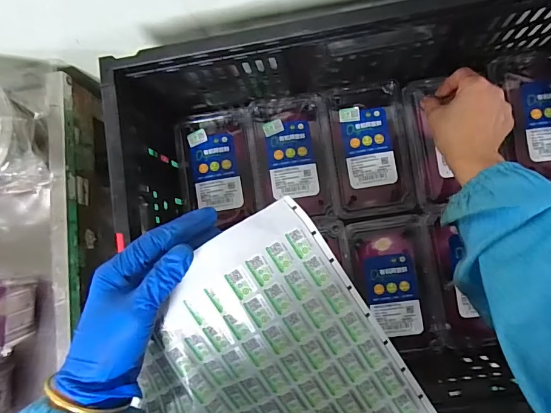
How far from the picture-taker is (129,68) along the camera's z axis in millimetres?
419

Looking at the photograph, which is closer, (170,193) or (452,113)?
(452,113)

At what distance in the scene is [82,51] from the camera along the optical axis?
0.555 m

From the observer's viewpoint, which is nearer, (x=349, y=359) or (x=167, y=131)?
(x=349, y=359)

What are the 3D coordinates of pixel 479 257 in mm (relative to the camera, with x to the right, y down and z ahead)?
(186, 46, 354)

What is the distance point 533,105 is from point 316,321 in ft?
1.269

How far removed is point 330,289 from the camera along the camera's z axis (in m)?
0.339

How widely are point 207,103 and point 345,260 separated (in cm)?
28.0

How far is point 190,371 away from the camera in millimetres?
338

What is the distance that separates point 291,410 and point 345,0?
454mm

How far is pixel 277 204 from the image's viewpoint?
0.350 meters

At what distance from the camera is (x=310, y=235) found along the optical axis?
1.122ft

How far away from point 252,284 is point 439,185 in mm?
293

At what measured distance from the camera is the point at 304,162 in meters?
0.516

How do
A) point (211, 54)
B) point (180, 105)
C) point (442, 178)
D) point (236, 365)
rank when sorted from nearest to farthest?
1. point (236, 365)
2. point (211, 54)
3. point (442, 178)
4. point (180, 105)

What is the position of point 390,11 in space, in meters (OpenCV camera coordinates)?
(0.115, -0.194, 0.390)

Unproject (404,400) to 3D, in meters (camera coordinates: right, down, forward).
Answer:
(0.111, 0.168, 0.340)

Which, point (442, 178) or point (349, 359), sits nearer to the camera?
point (349, 359)

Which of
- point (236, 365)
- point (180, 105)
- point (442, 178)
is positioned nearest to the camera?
point (236, 365)

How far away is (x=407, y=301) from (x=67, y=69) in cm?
54.0

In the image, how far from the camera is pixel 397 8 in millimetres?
388

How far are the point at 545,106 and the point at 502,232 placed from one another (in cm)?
24.6

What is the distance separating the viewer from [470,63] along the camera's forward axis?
513 mm
